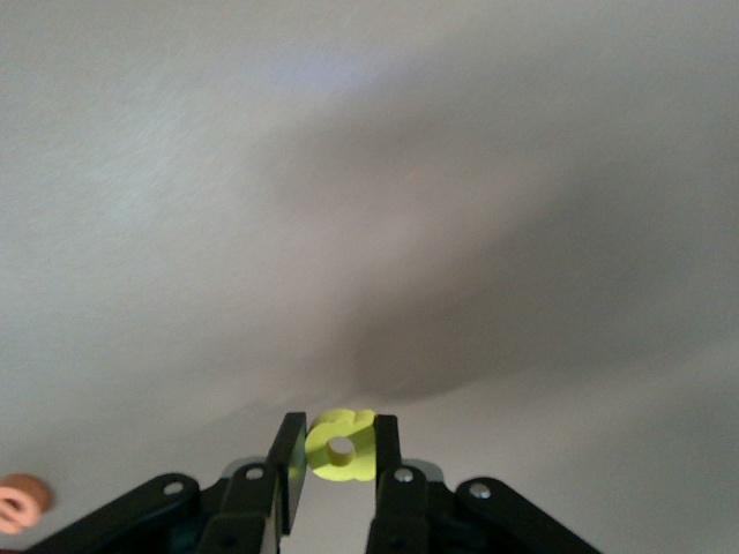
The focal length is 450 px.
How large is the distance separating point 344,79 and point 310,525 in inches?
8.13

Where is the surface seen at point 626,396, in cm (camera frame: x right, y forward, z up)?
(11.7, 20.5, -5.4)

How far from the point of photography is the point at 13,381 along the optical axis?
19.3cm

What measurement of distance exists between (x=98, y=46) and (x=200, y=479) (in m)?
0.186

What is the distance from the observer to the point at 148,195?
0.170m

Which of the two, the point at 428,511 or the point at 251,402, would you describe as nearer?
the point at 428,511

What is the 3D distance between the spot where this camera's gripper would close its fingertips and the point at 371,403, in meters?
0.039

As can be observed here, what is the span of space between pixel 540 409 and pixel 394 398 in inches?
2.69

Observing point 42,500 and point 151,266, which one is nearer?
point 151,266

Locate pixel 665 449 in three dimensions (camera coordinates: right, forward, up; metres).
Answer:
(0.143, 0.215, -0.083)

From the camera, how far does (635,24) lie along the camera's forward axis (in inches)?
6.20

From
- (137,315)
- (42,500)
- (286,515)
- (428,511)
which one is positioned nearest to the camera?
(428,511)

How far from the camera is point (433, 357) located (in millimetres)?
195

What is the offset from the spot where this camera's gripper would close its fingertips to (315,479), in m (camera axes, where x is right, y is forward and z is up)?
(-0.016, 0.050, -0.037)

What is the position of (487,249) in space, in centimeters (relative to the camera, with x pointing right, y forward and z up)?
(4.7, 18.1, 1.2)

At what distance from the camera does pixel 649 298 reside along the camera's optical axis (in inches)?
7.48

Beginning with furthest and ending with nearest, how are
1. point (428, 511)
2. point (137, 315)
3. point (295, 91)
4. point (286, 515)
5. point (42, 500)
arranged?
1. point (42, 500)
2. point (137, 315)
3. point (295, 91)
4. point (286, 515)
5. point (428, 511)

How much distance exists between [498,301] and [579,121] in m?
0.076

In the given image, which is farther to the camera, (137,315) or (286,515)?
(137,315)

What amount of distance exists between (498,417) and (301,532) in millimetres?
115

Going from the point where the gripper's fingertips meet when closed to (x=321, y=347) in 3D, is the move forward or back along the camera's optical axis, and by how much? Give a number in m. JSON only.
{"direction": "forward", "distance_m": 0.028}

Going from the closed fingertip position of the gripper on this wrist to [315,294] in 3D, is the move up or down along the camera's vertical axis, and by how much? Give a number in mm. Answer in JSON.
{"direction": "up", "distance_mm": 53}

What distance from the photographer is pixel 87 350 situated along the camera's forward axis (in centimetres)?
18.9

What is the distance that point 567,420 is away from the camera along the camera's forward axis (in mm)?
208

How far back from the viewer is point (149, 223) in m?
0.174

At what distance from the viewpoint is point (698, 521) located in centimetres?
23.0

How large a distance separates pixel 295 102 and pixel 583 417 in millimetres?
187
